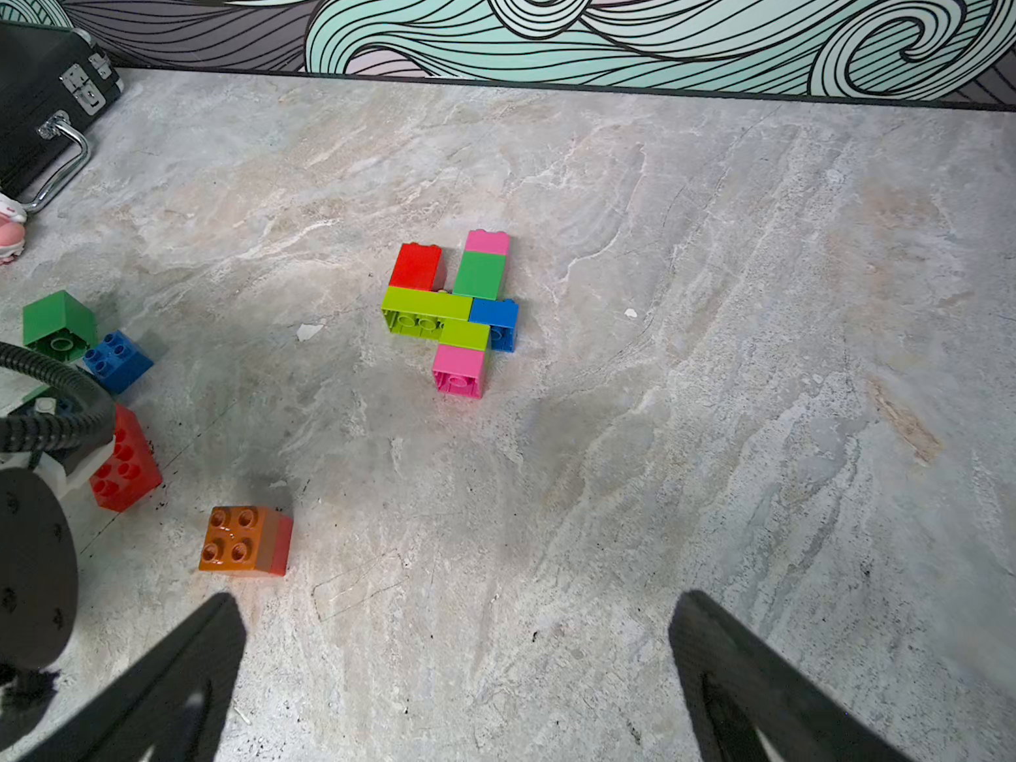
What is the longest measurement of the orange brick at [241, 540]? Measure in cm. About 4.6 cm.
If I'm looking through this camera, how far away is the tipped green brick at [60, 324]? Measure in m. About 0.338 m.
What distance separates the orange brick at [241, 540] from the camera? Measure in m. About 0.239 m.
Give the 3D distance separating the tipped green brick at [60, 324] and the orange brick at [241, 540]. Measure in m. About 0.242 m.
